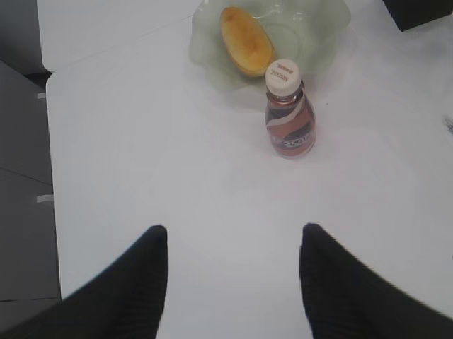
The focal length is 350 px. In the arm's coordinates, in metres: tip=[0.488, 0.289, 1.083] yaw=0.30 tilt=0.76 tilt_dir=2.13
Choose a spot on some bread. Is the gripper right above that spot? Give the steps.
Bread: pixel (249, 46)
Where the gripper would land: (292, 278)
Error right in the picture ≈ -0.036 m
Error up in the picture ≈ 0.289 m
Picture right, in the arm's axes = (cos(yaw), sin(yaw)) = (cos(0.30), sin(0.30)) = (0.955, 0.296)
Picture up, in the arm's axes = (-sin(yaw), cos(yaw)) = (-0.296, 0.955)
Move = error right × picture right + error up × picture up = -0.036 × (0.955, 0.296) + 0.289 × (-0.296, 0.955) = (-0.120, 0.265) m
Target = tip + move = (0.488, 0.289) + (-0.120, 0.265) = (0.368, 0.554) m
Length of the move = √((-0.120)² + 0.265²) = 0.291 m
Lined up (within 0.02 m)? 0.291 ≥ 0.02, so no
